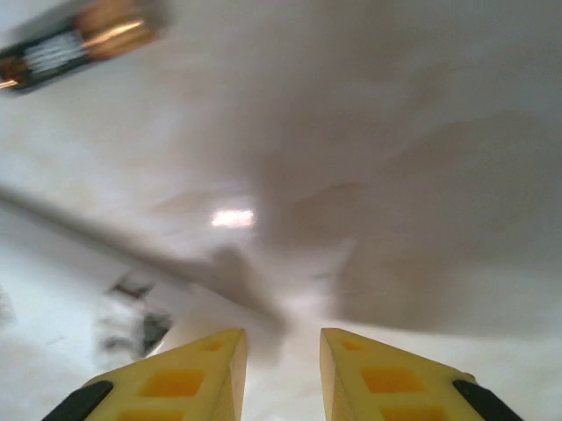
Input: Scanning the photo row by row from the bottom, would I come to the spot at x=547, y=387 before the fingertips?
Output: Yes.
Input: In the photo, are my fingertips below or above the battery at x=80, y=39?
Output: The fingertips appear below the battery at x=80, y=39 in the photo.
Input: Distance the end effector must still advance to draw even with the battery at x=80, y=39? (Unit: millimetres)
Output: 6 millimetres more.
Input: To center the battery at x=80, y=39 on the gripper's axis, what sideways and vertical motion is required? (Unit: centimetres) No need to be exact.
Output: Move the gripper 4 centimetres to the left and 7 centimetres up.
